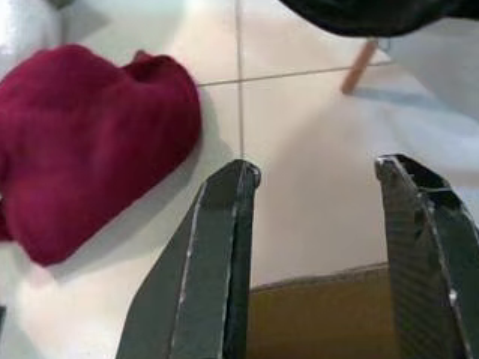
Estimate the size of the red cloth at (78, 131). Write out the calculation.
True size: about 33.8 cm
Edge pixels: (2, 195), (168, 57)
Size in the image = sqrt((168 - 2)^2 + (195 - 57)^2) = 216 px
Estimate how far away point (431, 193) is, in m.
0.092
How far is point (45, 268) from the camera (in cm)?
89.1
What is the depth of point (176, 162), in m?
0.945
